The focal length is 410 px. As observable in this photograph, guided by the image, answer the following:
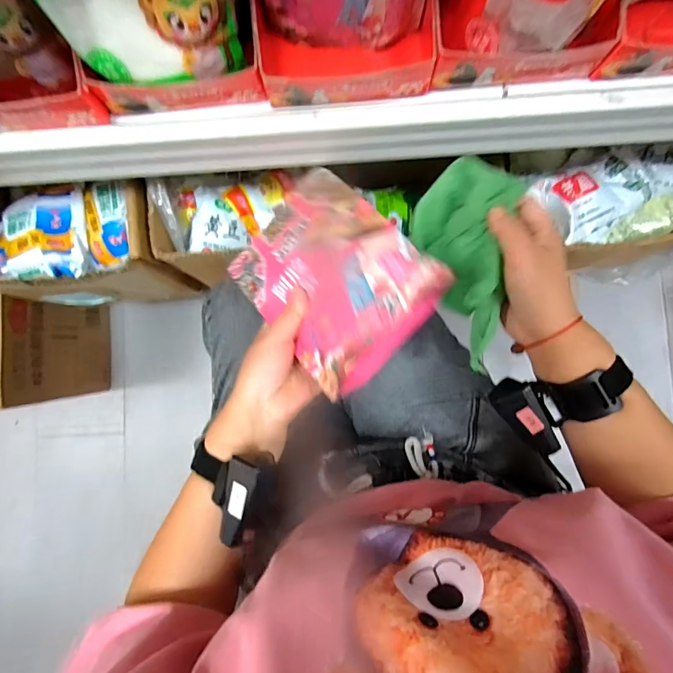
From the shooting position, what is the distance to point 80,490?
0.93 m

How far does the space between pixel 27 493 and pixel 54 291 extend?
2.074 feet

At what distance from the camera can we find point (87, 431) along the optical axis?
2.973 ft

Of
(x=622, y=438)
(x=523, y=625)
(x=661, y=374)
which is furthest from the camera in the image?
(x=661, y=374)

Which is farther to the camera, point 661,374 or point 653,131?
point 661,374

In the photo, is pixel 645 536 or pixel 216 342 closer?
pixel 645 536

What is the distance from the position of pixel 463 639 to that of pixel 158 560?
0.25 meters

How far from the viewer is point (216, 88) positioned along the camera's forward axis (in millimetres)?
359

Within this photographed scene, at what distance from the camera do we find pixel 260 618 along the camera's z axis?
0.671 feet

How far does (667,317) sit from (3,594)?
1.58 meters

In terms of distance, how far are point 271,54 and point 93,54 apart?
0.15m

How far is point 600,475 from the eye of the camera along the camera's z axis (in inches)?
13.50

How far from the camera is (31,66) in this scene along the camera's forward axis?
342mm

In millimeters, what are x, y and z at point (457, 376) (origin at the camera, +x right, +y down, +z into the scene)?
(132, 44, 441)

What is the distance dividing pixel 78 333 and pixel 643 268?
116.6 cm

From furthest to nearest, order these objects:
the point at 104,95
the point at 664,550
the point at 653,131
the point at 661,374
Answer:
the point at 661,374
the point at 653,131
the point at 104,95
the point at 664,550

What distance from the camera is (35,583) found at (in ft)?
2.99

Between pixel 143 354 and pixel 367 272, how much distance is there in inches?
31.42

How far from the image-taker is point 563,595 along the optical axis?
0.622 feet

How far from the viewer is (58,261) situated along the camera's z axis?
54.4 cm

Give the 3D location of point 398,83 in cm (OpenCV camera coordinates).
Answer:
(5.4, -22.3, 35.9)

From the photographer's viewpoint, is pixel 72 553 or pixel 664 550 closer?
pixel 664 550

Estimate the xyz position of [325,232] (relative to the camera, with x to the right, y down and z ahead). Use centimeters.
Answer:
(-1.0, -9.8, 38.0)
